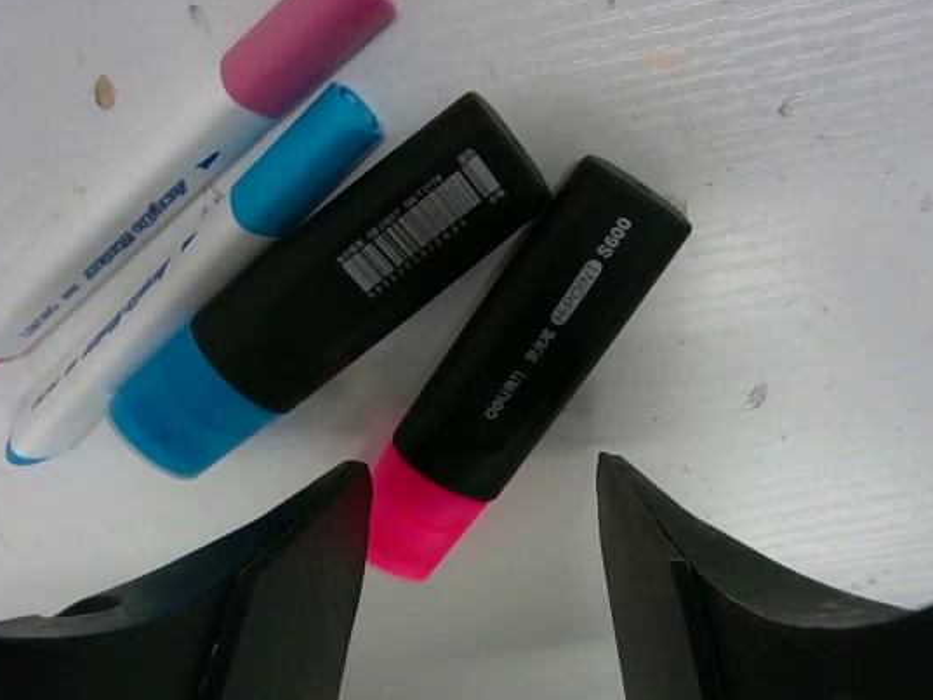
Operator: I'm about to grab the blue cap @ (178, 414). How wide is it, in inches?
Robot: 1.0 inches
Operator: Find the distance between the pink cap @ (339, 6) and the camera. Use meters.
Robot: 0.111 meters.
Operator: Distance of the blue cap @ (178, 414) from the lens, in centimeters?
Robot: Somewhere near 14.6 centimeters.
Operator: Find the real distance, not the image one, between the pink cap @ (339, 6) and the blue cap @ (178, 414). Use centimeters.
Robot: ~8.8 centimeters
